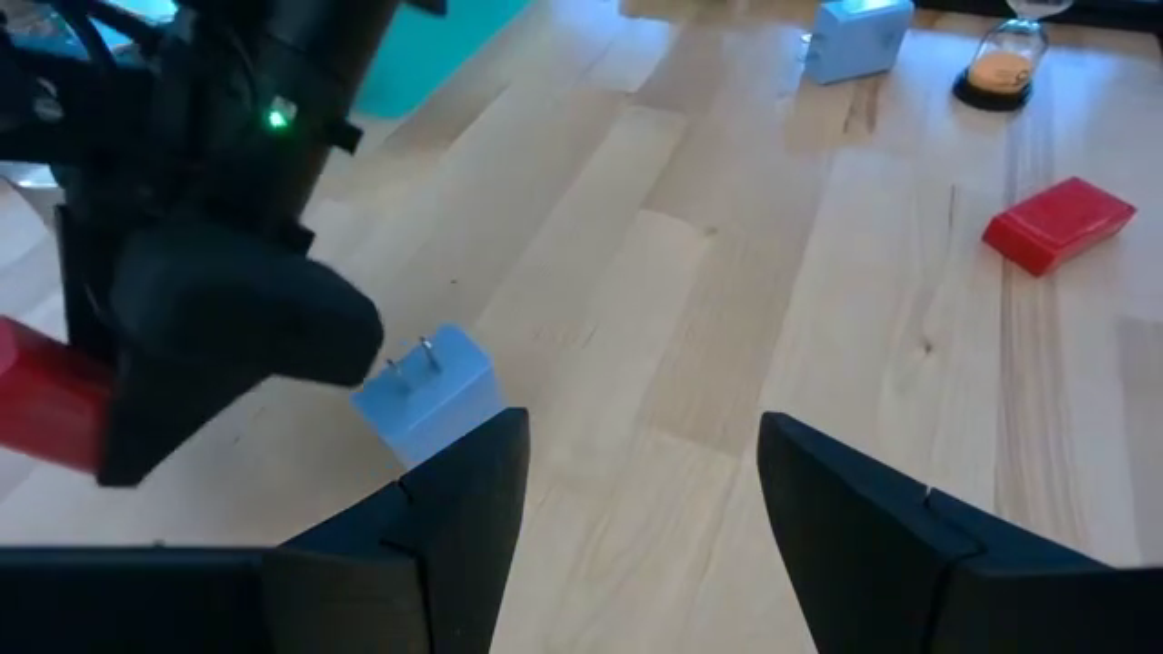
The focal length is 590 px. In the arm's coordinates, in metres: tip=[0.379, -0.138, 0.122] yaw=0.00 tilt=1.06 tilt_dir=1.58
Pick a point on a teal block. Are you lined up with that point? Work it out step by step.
Teal block: pixel (429, 44)
Spot straight below the gripper: (620, 621)
Offset right in the picture ≈ -0.124 m
Offset up in the picture ≈ 0.368 m
Picture right, in the arm's axes = (cos(yaw), sin(yaw)) = (cos(0.00), sin(0.00)) = (1.000, 0.000)
Picture up, in the arm's axes = (-sin(yaw), cos(yaw)) = (0.000, 1.000)
Move = offset right × picture right + offset up × picture up = -0.124 × (1.000, 0.000) + 0.368 × (0.000, 1.000) = (-0.124, 0.368) m
Goal = tip + move = (0.379, -0.138) + (-0.124, 0.368) = (0.255, 0.230) m
Distance to move = √((-0.124)² + 0.368²) = 0.388 m
Lined up (within 0.02 m)? 0.388 ≥ 0.02, so no
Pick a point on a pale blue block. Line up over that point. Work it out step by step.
Pale blue block: pixel (426, 402)
Spot straight below the gripper: (620, 621)
Offset right in the picture ≈ -0.066 m
Offset up in the picture ≈ 0.056 m
Picture right, in the arm's axes = (cos(yaw), sin(yaw)) = (cos(0.00), sin(0.00)) = (1.000, 0.000)
Picture up, in the arm's axes = (-sin(yaw), cos(yaw)) = (0.000, 1.000)
Move = offset right × picture right + offset up × picture up = -0.066 × (1.000, 0.000) + 0.056 × (0.000, 1.000) = (-0.066, 0.056) m
Goal = tip + move = (0.379, -0.138) + (-0.066, 0.056) = (0.313, -0.082) m
Distance to move = √((-0.066)² + 0.056²) = 0.087 m
Lined up before moving (within 0.02 m)? 0.087 ≥ 0.02, so no
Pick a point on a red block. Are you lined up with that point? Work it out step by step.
Red block: pixel (1047, 227)
Spot straight below the gripper: (620, 621)
Offset right in the picture ≈ 0.218 m
Offset up in the picture ≈ 0.172 m
Picture right, in the arm's axes = (cos(yaw), sin(yaw)) = (cos(0.00), sin(0.00)) = (1.000, 0.000)
Picture up, in the arm's axes = (-sin(yaw), cos(yaw)) = (0.000, 1.000)
Move = offset right × picture right + offset up × picture up = 0.218 × (1.000, 0.000) + 0.172 × (0.000, 1.000) = (0.218, 0.172) m
Goal = tip + move = (0.379, -0.138) + (0.218, 0.172) = (0.597, 0.034) m
Distance to move = √(0.218² + 0.172²) = 0.278 m
Lined up (within 0.02 m)? 0.278 ≥ 0.02, so no
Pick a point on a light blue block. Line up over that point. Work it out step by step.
Light blue block: pixel (862, 26)
Spot straight below the gripper: (620, 621)
Offset right in the picture ≈ 0.168 m
Offset up in the picture ≈ 0.344 m
Picture right, in the arm's axes = (cos(yaw), sin(yaw)) = (cos(0.00), sin(0.00)) = (1.000, 0.000)
Picture up, in the arm's axes = (-sin(yaw), cos(yaw)) = (0.000, 1.000)
Move = offset right × picture right + offset up × picture up = 0.168 × (1.000, 0.000) + 0.344 × (0.000, 1.000) = (0.168, 0.344) m
Goal = tip + move = (0.379, -0.138) + (0.168, 0.344) = (0.547, 0.206) m
Distance to move = √(0.168² + 0.344²) = 0.383 m
Lined up before moving (within 0.02 m)? 0.383 ≥ 0.02, so no
